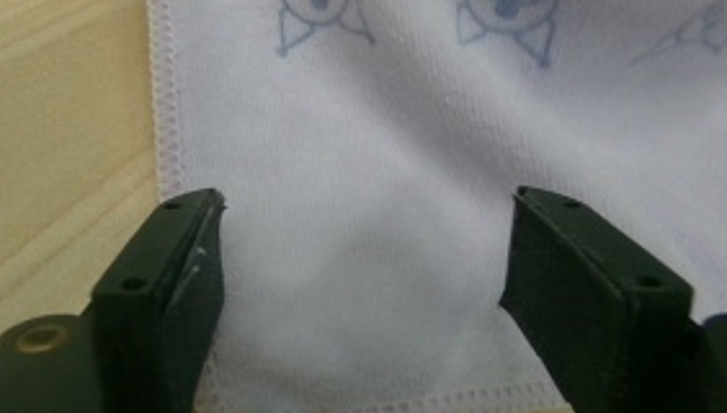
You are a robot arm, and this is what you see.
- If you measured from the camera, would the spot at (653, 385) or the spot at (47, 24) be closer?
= spot at (653, 385)
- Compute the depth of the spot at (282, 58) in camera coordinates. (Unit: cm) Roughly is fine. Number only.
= 12
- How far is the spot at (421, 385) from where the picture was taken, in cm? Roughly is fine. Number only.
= 9
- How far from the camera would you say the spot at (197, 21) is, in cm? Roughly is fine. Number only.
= 12
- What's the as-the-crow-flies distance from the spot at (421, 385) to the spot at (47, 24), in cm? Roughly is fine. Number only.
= 11
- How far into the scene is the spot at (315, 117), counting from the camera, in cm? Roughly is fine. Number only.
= 12
